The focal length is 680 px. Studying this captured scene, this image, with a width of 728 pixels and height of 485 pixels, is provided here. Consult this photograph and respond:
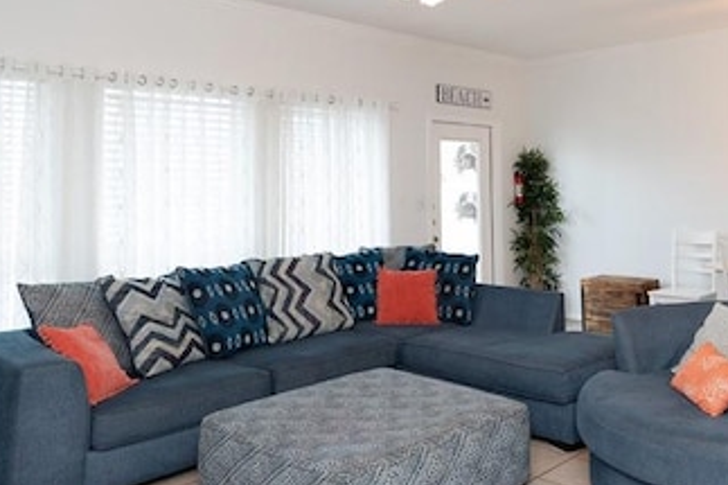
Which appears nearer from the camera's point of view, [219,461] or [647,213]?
[219,461]

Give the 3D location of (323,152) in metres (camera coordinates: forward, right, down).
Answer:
(5.21, -0.28, -0.68)

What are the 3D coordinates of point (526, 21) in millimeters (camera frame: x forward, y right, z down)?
(5064, 1261, -1710)

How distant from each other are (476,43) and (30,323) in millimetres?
4082

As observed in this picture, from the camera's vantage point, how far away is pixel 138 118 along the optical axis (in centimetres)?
434

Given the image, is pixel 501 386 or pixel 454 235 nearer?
pixel 501 386

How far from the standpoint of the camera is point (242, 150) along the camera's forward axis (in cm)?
478

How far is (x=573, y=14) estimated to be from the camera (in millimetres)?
4821

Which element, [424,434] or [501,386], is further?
[501,386]

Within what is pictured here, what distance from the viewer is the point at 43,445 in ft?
10.3

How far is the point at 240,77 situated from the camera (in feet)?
15.7

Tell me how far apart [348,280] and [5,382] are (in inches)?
86.1

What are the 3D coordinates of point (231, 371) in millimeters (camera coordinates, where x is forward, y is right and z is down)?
(3765, -663, 661)

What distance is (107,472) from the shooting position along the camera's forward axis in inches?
130

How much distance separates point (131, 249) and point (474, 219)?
3243mm

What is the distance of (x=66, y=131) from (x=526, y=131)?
14.2 feet

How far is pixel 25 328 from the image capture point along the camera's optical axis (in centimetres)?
393

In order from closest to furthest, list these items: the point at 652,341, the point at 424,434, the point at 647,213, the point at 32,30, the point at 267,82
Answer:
the point at 424,434 < the point at 652,341 < the point at 32,30 < the point at 267,82 < the point at 647,213

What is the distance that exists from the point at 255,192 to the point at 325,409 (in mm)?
2109

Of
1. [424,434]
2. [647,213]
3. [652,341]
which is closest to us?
[424,434]

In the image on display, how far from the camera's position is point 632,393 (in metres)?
2.87

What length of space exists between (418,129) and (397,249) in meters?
1.31

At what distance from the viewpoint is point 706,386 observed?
2.66 m
